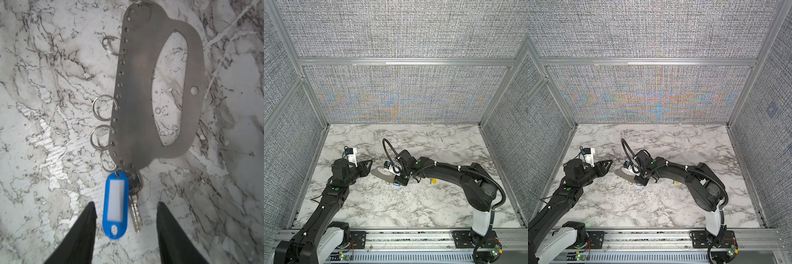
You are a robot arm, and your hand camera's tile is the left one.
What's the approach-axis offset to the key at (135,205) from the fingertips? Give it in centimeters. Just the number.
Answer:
3.0
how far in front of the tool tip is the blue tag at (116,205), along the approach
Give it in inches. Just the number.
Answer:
0.9
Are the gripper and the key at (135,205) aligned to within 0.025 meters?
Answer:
No.
